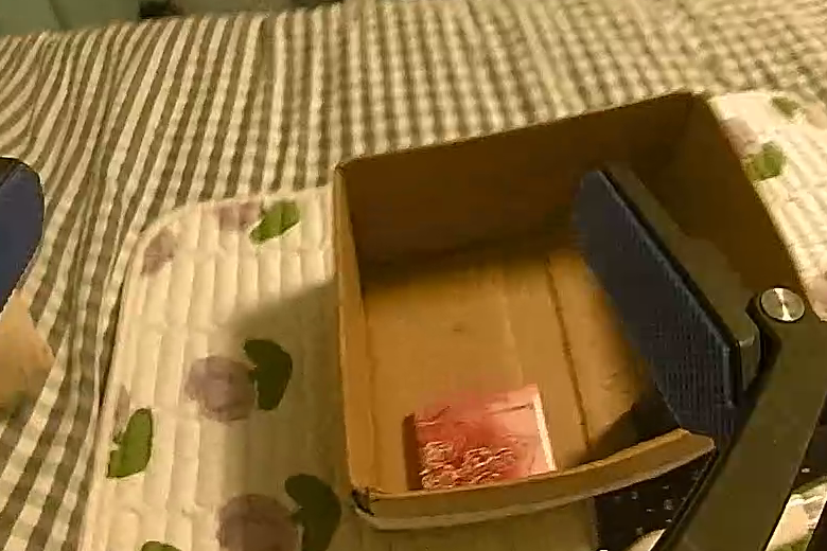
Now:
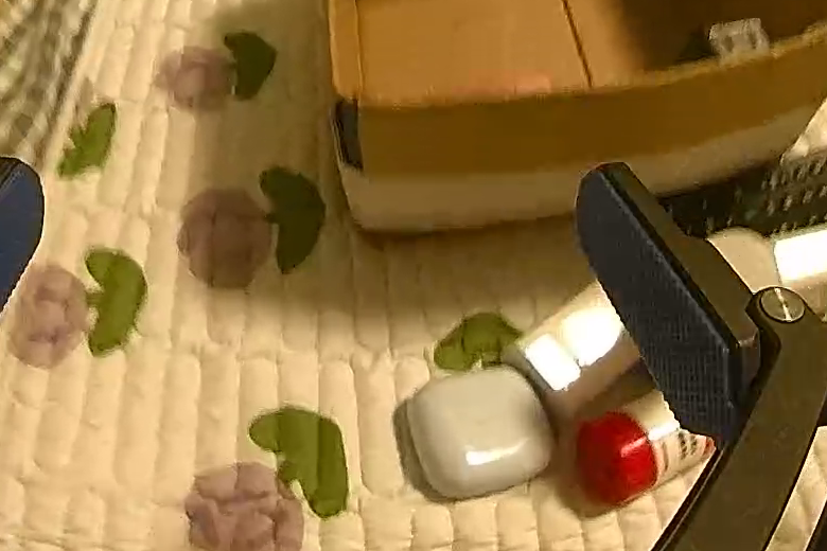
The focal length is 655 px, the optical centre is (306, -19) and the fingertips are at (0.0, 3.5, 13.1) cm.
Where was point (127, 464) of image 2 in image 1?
out of view
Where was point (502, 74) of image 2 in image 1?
[496, 383]
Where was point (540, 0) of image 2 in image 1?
[533, 303]
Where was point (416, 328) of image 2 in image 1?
out of view
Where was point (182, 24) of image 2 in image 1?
[204, 329]
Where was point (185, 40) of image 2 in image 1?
[208, 347]
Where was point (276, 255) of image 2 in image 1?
[301, 549]
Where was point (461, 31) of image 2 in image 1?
[461, 337]
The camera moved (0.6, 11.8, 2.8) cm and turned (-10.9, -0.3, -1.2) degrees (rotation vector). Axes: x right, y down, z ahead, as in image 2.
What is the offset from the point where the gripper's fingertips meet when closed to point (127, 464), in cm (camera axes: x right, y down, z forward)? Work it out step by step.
Same point in image 1: out of view, so can't triangulate
Depth by eye ≈ 17.9 cm
Right of the camera ≈ -6.4 cm
Down from the camera ≈ 17.2 cm
From the fingertips = (right, down, depth) − fingertips = (-6.4, 17.2, 17.9) − (0.0, 3.5, 13.1) = (-6.4, 13.7, 4.8) cm
Between the fingers? no
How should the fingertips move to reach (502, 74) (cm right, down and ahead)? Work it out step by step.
Same point in image 1: (496, 383)
Lens distortion: too large to triangulate
Depth by eye ≈ 31.7 cm
Right of the camera ≈ 9.8 cm
Down from the camera ≈ 4.7 cm
From the fingertips = (right, down, depth) − fingertips = (9.8, 4.7, 31.7) − (0.0, 3.5, 13.1) = (9.8, 1.2, 18.6) cm
Between the fingers? no
